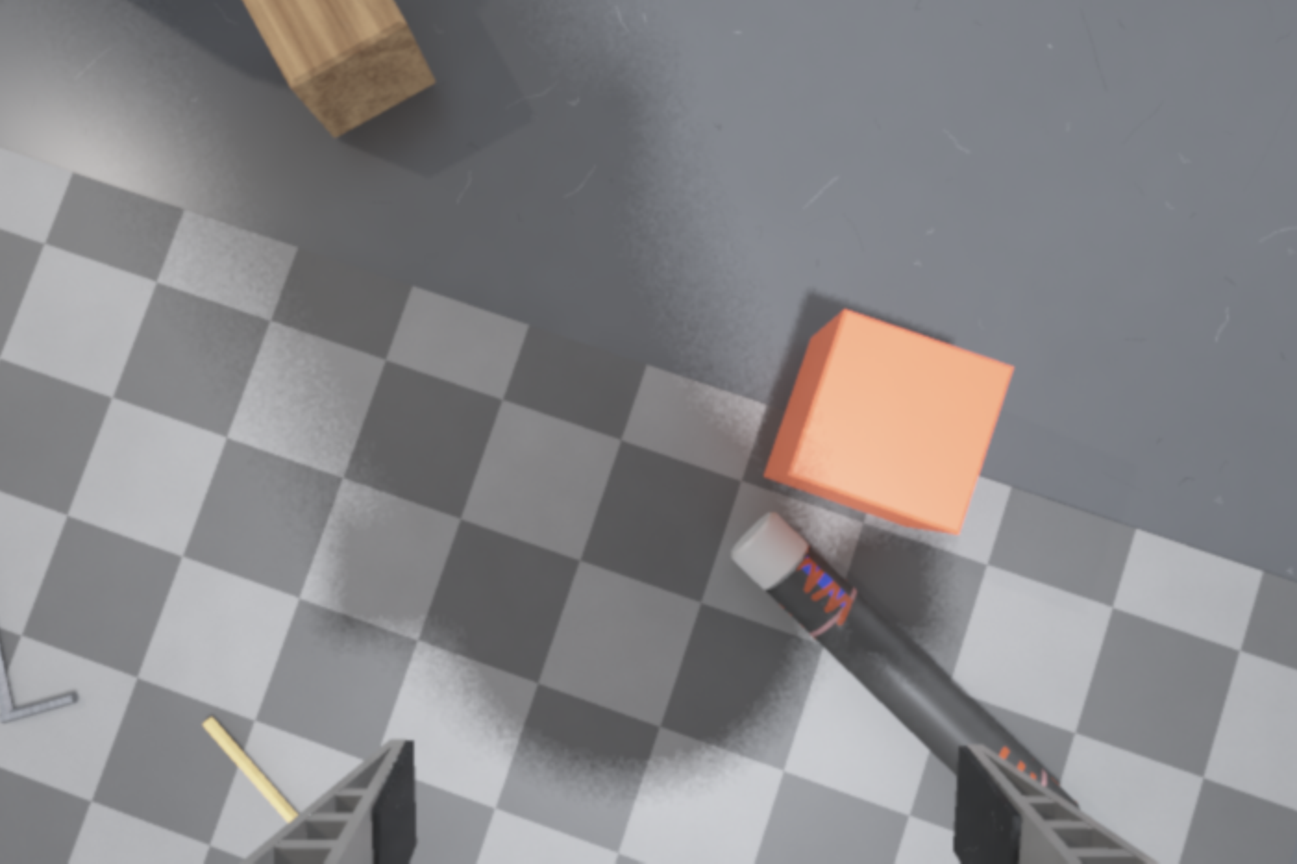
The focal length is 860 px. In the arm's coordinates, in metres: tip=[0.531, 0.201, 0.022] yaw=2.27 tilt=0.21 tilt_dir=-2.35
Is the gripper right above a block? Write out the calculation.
Block: at (889, 422)
Spot straight below the gripper: (667, 672)
Gap right in the image ≈ 0.047 m
Gap up in the image ≈ 0.062 m
Image right, in the arm's axes = (cos(yaw), sin(yaw)) = (cos(2.27), sin(2.27)) = (-0.644, 0.765)
Image up, in the arm's axes = (-sin(yaw), cos(yaw)) = (-0.765, -0.644)
Move = gap right × image right + gap up × image up = 0.047 × (-0.644, 0.765) + 0.062 × (-0.765, -0.644) = (-0.078, -0.004) m
Goal = tip + move = (0.531, 0.201) + (-0.078, -0.004) = (0.453, 0.197) m
Length of the move = √((-0.078)² + (-0.004)²) = 0.078 m
Lined up (within 0.02 m)? 0.078 ≥ 0.02, so no
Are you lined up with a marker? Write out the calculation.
Marker: at (874, 648)
Spot straight below the gripper: (667, 672)
Gap right in the image ≈ 0.049 m
Gap up in the image ≈ 0.010 m
Image right, in the arm's axes = (cos(yaw), sin(yaw)) = (cos(2.27), sin(2.27)) = (-0.644, 0.765)
Image up, in the arm's axes = (-sin(yaw), cos(yaw)) = (-0.765, -0.644)
Move = gap right × image right + gap up × image up = 0.049 × (-0.644, 0.765) + 0.010 × (-0.765, -0.644) = (-0.039, 0.031) m
Goal = tip + move = (0.531, 0.201) + (-0.039, 0.031) = (0.492, 0.232) m
Length of the move = √((-0.039)² + 0.031²) = 0.050 m
Lined up (within 0.02 m)? 0.050 ≥ 0.02, so no
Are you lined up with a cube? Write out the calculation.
Cube: at (337, 43)
Spot straight below the gripper: (667, 672)
Gap right in the image ≈ -0.081 m
Gap up in the image ≈ 0.153 m
Image right, in the arm's axes = (cos(yaw), sin(yaw)) = (cos(2.27), sin(2.27)) = (-0.644, 0.765)
Image up, in the arm's axes = (-sin(yaw), cos(yaw)) = (-0.765, -0.644)
Move = gap right × image right + gap up × image up = -0.081 × (-0.644, 0.765) + 0.153 × (-0.765, -0.644) = (-0.065, -0.160) m
Goal = tip + move = (0.531, 0.201) + (-0.065, -0.160) = (0.466, 0.041) m
Length of the move = √((-0.065)² + (-0.160)²) = 0.173 m
Lined up (within 0.02 m)? 0.173 ≥ 0.02, so no
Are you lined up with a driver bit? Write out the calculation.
Driver bit: at (250, 770)
Spot straight below the gripper: (667, 672)
Gap right in the image ≈ -0.106 m
Gap up in the image ≈ -0.026 m
Image right, in the arm's axes = (cos(yaw), sin(yaw)) = (cos(2.27), sin(2.27)) = (-0.644, 0.765)
Image up, in the arm's axes = (-sin(yaw), cos(yaw)) = (-0.765, -0.644)
Move = gap right × image right + gap up × image up = -0.106 × (-0.644, 0.765) + (-0.026) × (-0.765, -0.644) = (0.088, -0.064) m
Goal = tip + move = (0.531, 0.201) + (0.088, -0.064) = (0.619, 0.137) m
Length of the move = √(0.088² + (-0.064)²) = 0.109 m
Lined up (within 0.02 m)? 0.109 ≥ 0.02, so no
